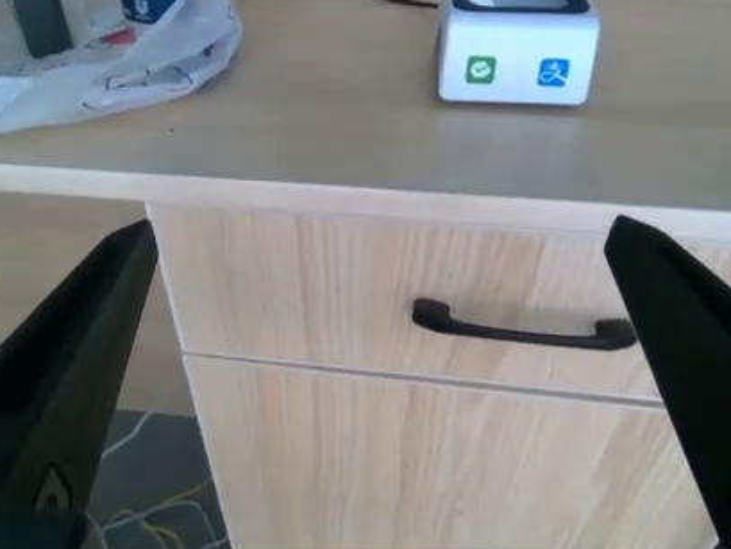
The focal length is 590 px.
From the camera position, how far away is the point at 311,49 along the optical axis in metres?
0.401

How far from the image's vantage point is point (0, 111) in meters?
0.299

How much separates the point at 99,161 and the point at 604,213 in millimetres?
252

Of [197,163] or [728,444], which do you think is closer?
[728,444]

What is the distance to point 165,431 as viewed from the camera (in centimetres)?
110.2

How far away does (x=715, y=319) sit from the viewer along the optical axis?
92mm

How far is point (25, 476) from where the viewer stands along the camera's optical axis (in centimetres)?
6.7

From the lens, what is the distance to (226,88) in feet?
1.169

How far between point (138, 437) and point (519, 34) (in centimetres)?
102.9

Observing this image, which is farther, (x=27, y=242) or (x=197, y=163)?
(x=27, y=242)

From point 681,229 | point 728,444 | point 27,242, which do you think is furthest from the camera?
point 27,242

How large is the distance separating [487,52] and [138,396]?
99.5 cm

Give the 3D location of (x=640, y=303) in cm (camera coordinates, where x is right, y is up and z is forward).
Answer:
(5.2, -0.5, 11.2)

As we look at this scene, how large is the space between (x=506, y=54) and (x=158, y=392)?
967mm

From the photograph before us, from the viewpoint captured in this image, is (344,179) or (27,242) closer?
(344,179)

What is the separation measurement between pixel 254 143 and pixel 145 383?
891 mm

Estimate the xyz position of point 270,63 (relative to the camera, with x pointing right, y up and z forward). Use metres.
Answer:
(-0.063, 0.140, 0.383)

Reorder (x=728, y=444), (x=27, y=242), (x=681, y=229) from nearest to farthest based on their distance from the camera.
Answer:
(x=728, y=444), (x=681, y=229), (x=27, y=242)

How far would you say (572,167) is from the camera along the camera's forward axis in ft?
0.979

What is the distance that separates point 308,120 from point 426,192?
0.089 metres

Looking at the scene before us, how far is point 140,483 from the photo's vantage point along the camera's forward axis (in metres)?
1.041

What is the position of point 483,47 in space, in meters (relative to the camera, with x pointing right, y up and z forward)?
(0.065, 0.126, 0.323)

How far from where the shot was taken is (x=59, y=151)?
29.9 cm
